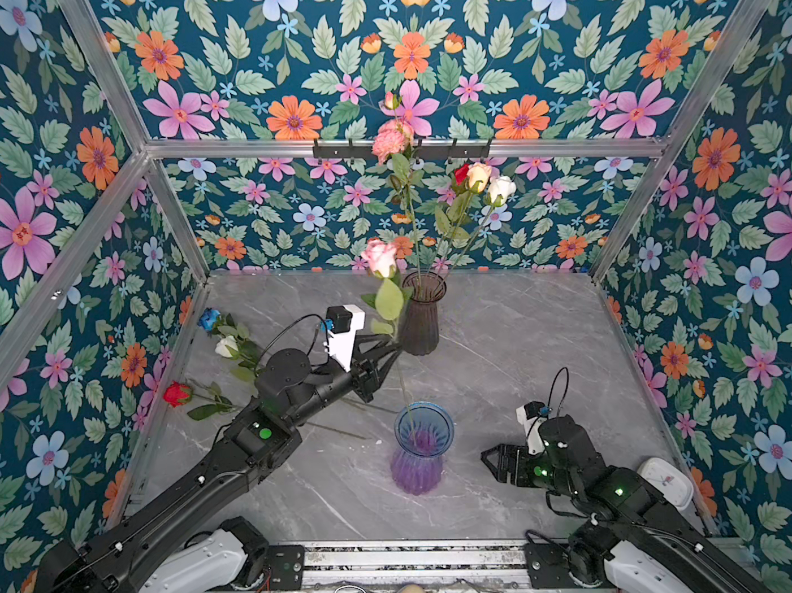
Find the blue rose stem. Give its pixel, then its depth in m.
(210, 320), 1.057 m
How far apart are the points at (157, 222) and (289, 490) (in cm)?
72.5
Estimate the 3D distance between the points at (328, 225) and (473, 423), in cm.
63.3
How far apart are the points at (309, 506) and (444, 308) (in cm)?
59.6
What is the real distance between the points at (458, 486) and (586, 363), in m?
0.459
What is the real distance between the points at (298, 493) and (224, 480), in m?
0.385
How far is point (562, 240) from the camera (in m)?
1.180
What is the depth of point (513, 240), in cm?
118.0
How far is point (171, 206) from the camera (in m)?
1.046
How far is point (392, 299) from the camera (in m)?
0.652
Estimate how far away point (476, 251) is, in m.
1.205
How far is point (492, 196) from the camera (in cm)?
79.9
